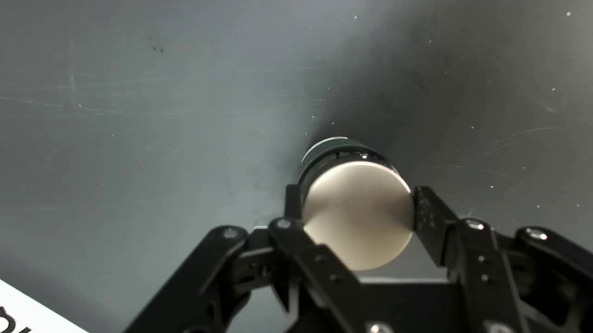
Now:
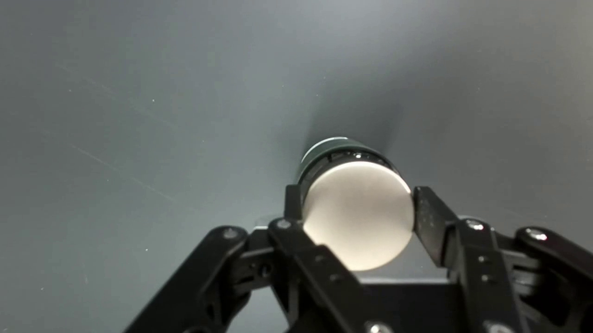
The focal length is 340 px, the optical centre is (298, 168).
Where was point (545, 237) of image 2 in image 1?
on the gripper
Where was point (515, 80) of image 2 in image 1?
out of view
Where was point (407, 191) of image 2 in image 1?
moved
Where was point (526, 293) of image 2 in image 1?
on the gripper
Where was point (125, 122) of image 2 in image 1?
out of view
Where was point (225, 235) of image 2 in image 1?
on the gripper
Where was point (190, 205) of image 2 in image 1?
out of view
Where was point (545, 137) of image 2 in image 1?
out of view
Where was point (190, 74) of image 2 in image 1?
out of view
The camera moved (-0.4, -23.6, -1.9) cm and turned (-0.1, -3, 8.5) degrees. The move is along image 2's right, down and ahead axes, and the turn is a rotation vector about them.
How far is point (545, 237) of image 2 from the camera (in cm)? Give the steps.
Same point in image 1: it moves with the camera, so can't triangulate
Depth ≈ 11.5 cm
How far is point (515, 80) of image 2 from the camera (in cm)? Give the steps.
Same point in image 1: out of view, so can't triangulate
Depth ≈ 26.0 cm
